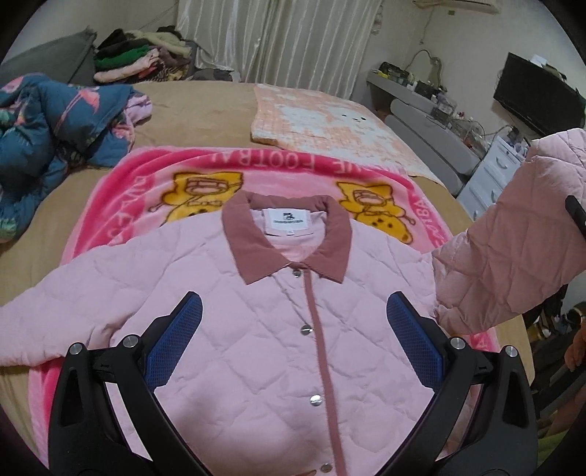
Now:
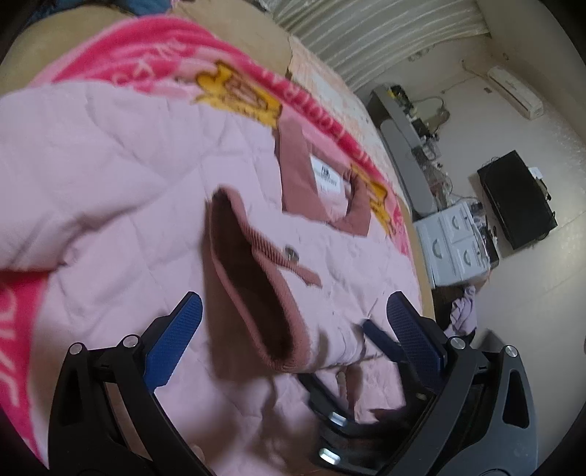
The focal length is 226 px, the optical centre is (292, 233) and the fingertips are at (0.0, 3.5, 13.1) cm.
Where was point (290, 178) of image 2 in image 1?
[239, 248]
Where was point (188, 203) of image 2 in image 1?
[160, 305]
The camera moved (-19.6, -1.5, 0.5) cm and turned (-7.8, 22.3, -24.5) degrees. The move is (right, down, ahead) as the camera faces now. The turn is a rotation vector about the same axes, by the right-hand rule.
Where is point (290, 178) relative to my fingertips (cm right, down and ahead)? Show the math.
In image 1: (239, 248)
Lens distortion: small
With the camera's turn undone = (239, 248) rotated by (7.8, -22.3, 24.5) degrees = (138, 168)
Shift in x = 138 - 290 = -152 px
Pixels from centre = 138 - 292 = -154 px
Depth = (focal length * move right - pixels from centre * move ahead) / shift = (226 * (-19.6) - (-154) * 0.5) / (-152) = (-4429.6 - (-77)) / (-152) = -4352.6 / (-152) = 28.6 cm
Right of the camera = (x - centre x) * depth / focal length = (290 - 292) * 28.6 / 226 = -0.3 cm
Down from the camera = (y - centre y) * depth / focal length = (178 - 233) * 28.6 / 226 = -7.0 cm
From the fingertips = (right, down, depth) - fingertips = (-0.3, -7.0, 28.6) - (0.0, 3.5, 13.1) = (-0.3, -10.5, 15.5) cm
If I closed now, would that point be between the fingertips? no
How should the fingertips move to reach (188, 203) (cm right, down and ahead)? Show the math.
In image 1: (160, 305)
Lens distortion: too large to triangulate
Depth by eye ≈ 17.0 cm
Right of the camera ≈ -8.5 cm
Down from the camera ≈ -2.4 cm
From the fingertips = (right, down, depth) - fingertips = (-8.5, -2.4, 17.0) - (0.0, 3.5, 13.1) = (-8.5, -5.9, 3.9) cm
If I closed now, would that point be between the fingertips? no
